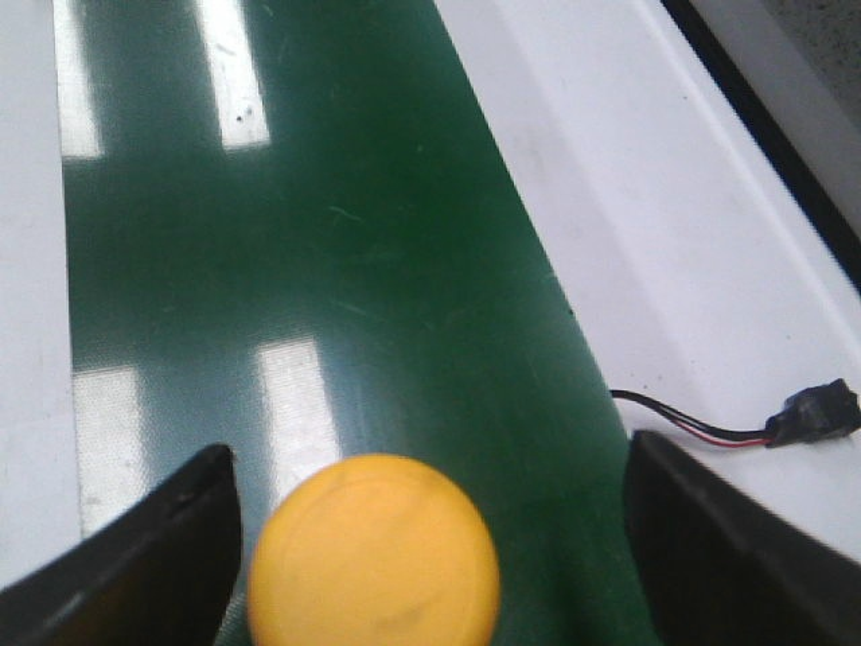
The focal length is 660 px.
wrist cam up-down from the gripper axis to the yellow button = Down: 0.4 centimeters.
sideways move to the yellow button = Left: 1.1 centimeters.
depth at the yellow button = 10.7 centimeters.
